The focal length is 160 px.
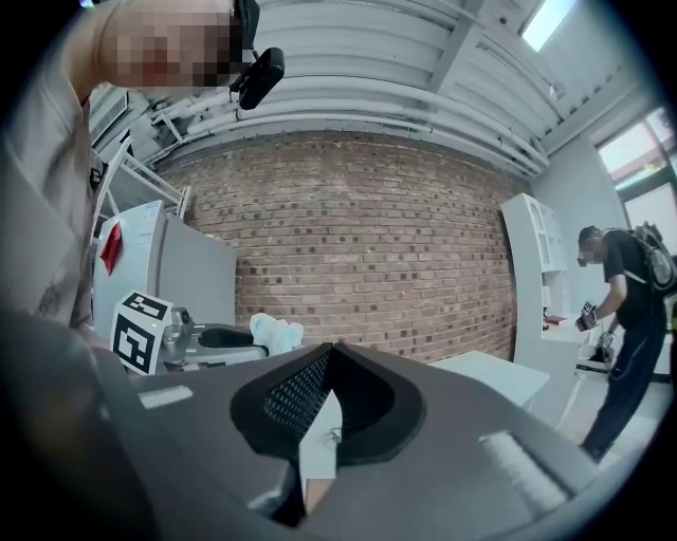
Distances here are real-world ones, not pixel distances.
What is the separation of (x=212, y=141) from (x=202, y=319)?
5.037 ft

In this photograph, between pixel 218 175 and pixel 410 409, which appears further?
pixel 218 175

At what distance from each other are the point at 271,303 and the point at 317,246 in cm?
42.7

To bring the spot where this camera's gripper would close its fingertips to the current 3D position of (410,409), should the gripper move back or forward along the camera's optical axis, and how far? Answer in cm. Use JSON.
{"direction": "back", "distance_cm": 6.3}

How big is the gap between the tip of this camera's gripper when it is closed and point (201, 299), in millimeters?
674

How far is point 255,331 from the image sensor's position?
0.670 feet

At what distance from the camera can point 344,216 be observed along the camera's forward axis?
37.68 inches

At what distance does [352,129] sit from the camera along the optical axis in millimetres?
1079

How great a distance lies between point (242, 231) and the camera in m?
0.917

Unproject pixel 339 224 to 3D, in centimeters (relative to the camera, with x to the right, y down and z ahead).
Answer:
(1.9, -26.4, 94.8)

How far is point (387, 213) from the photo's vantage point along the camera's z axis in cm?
97.3

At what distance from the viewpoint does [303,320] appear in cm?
86.2

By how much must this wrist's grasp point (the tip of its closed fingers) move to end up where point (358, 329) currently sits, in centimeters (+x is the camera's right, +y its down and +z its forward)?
(13.3, 29.5, 76.2)

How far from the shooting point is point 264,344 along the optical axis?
0.194 metres

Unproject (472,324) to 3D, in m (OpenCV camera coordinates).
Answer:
(0.969, 0.406, 0.896)

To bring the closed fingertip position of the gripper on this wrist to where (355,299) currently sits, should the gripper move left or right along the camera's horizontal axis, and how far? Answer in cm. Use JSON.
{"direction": "right", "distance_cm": 12.1}

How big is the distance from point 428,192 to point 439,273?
594 mm

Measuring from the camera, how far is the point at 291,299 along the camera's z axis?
875mm

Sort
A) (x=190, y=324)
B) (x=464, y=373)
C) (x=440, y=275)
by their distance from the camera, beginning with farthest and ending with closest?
(x=440, y=275) → (x=464, y=373) → (x=190, y=324)

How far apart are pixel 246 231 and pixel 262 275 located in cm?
30.2

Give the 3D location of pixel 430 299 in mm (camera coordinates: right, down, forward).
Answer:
(591, 199, 908)

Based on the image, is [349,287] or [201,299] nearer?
[201,299]

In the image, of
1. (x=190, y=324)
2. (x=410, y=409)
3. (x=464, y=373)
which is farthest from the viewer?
(x=464, y=373)

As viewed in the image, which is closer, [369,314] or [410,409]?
[410,409]

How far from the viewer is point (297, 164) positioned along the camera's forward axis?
1.001 metres

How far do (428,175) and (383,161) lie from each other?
0.378 metres

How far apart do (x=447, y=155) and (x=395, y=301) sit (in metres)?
1.405
